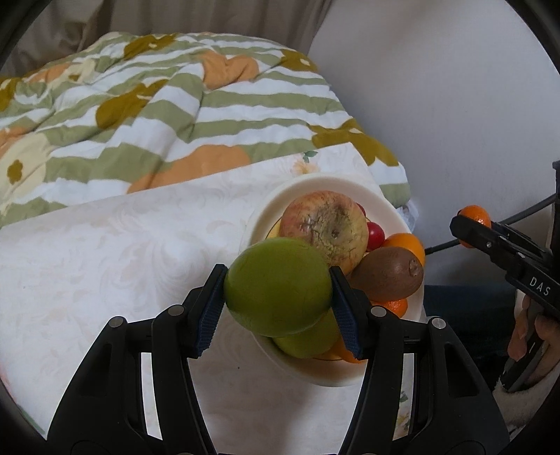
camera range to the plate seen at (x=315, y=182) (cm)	21
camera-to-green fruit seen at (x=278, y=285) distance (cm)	9
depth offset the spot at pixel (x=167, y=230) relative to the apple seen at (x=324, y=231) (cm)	3
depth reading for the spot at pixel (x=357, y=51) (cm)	68
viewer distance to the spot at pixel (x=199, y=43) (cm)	61
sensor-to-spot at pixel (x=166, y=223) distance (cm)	17
